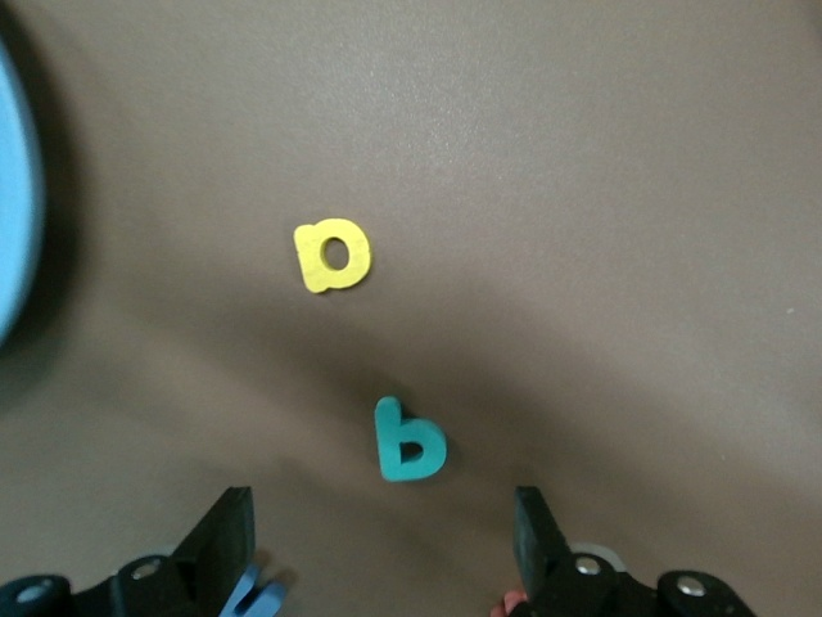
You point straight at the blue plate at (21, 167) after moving 109 mm left and 108 mm up.
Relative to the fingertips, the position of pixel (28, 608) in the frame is lower.
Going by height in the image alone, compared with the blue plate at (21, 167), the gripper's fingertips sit lower.
